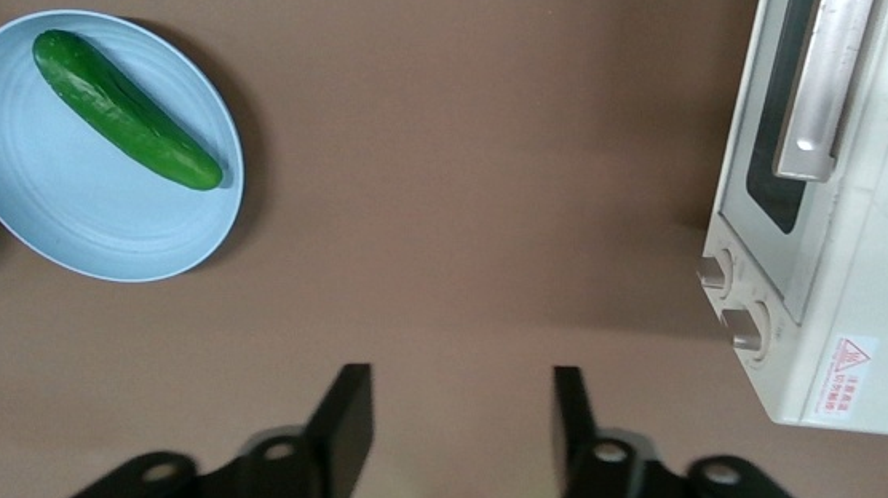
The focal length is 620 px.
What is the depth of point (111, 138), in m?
0.468
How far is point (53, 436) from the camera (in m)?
0.619
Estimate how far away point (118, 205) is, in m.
0.529
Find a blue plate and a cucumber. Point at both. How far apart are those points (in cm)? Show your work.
Blue plate: pixel (72, 197), depth ≈ 52.6 cm
Cucumber: pixel (75, 69), depth ≈ 45.4 cm
Offset in the image plane ≈ 11.2 cm
Depth offset = 52.6 − 45.4 = 7.2 cm
Distance = √(offset in the image plane² + depth offset²) = √(11.2² + 7.2²) = 13.3 cm
